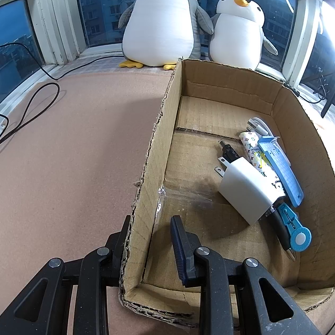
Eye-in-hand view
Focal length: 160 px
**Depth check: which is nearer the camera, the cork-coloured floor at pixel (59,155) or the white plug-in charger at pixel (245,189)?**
the white plug-in charger

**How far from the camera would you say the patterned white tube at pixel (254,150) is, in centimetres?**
14.8 centimetres

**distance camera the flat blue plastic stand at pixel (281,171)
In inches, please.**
5.1 inches

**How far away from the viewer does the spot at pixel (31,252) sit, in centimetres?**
10.4 centimetres

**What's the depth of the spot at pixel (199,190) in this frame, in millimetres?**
146 millimetres

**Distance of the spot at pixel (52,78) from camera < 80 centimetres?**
yes

